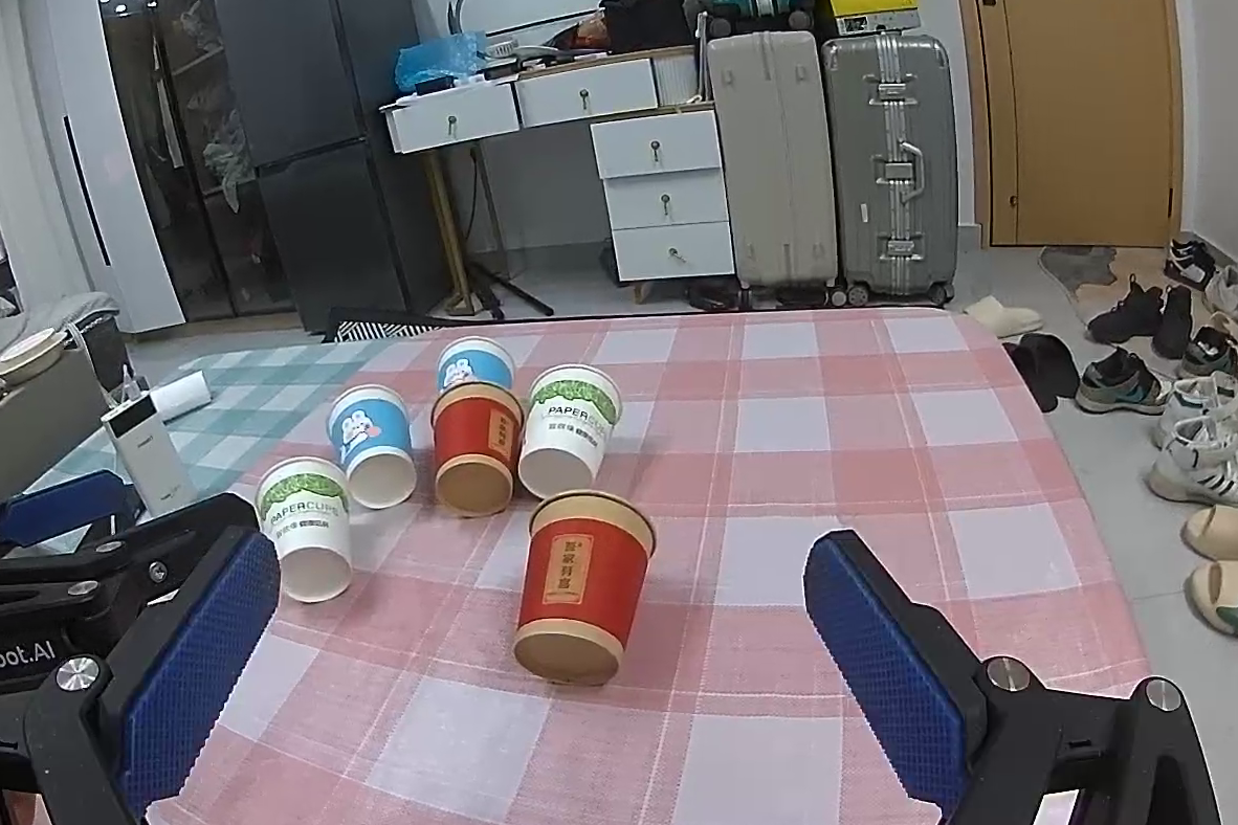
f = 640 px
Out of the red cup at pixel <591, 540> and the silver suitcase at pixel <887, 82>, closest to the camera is the red cup.
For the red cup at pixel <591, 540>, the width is six centimetres.
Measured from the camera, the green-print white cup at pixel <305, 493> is forty-one centimetres away.
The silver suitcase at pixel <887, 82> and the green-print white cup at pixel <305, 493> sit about one hundred sixty-four centimetres from each other.
